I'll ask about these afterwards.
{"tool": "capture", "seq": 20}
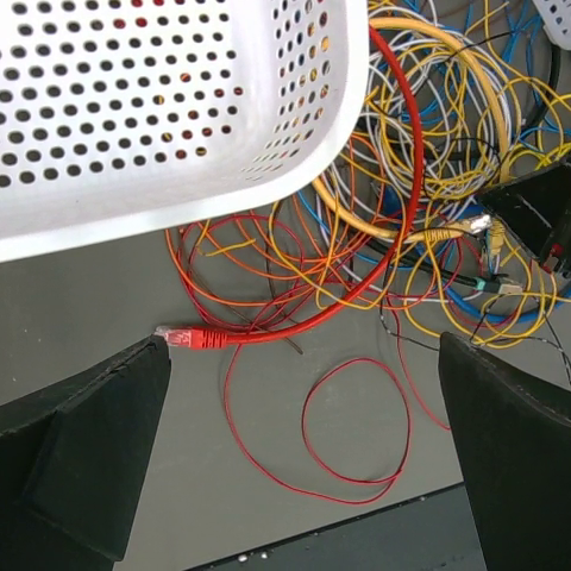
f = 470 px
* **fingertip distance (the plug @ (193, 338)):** 15.4 centimetres.
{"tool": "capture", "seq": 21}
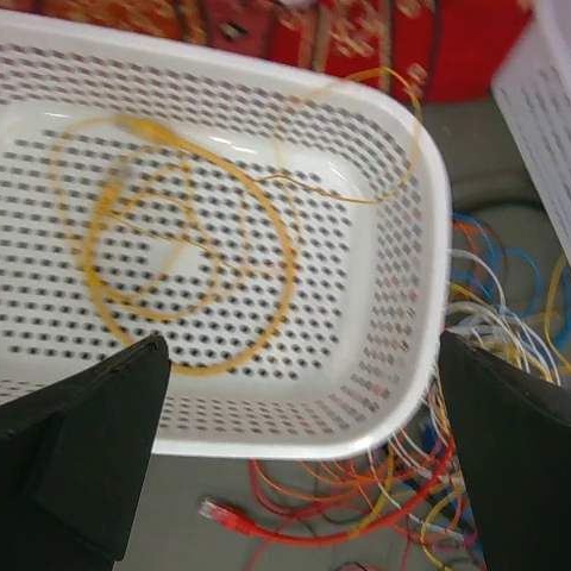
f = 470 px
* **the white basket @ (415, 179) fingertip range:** 21.2 centimetres.
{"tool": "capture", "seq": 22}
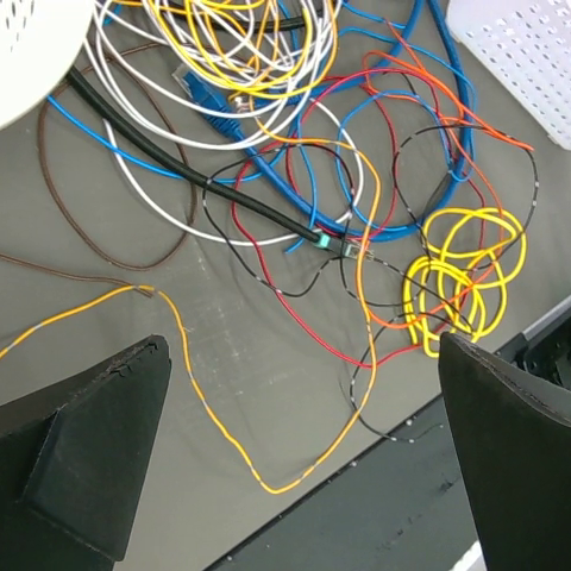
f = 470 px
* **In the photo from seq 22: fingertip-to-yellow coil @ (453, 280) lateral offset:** Right by 11.7 centimetres.
